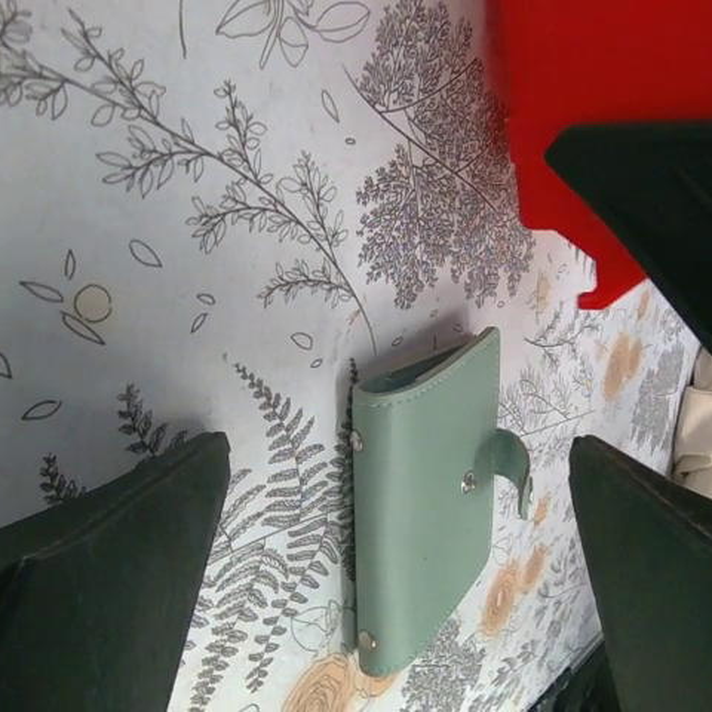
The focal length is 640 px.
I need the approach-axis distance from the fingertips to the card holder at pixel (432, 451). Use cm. 2.7 centimeters
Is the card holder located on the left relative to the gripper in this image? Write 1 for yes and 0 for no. 0
